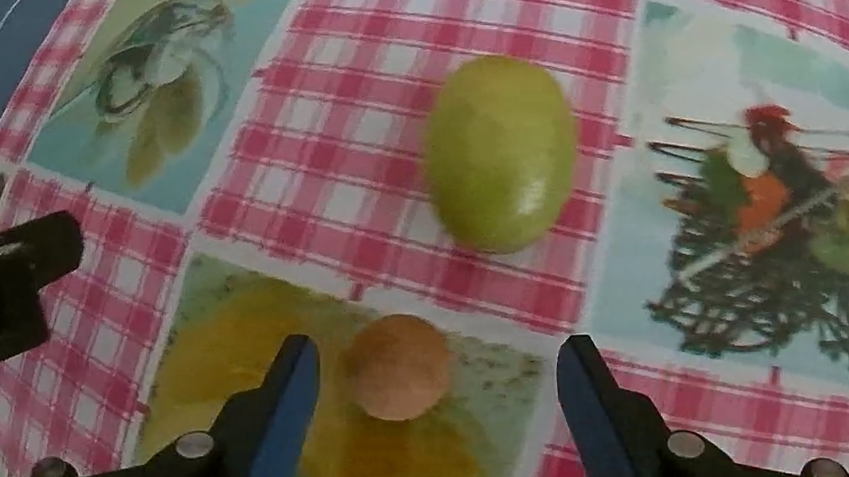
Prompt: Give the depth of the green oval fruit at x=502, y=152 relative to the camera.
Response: 11.5cm

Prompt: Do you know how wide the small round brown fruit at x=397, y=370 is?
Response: 2.5cm

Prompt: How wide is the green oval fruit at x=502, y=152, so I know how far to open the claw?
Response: 3.7cm

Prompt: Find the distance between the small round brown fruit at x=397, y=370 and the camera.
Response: 11.4cm

